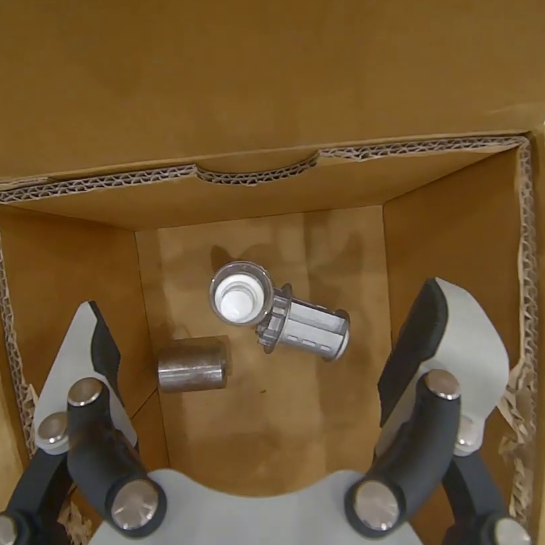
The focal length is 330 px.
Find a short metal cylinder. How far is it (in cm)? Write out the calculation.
Pixel: (189, 364)
Edges: (157, 368), (228, 361)
Size in pixels = √((228 - 157)² + (368 - 361)²) = 71 px
Actual size ≈ 5.5 cm
Depth = focal length × actual size / size in pixels = 330 × 5.5 / 71 = 25.6 cm
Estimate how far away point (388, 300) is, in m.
0.28
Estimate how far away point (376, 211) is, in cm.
27.5
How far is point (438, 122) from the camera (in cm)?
11.4
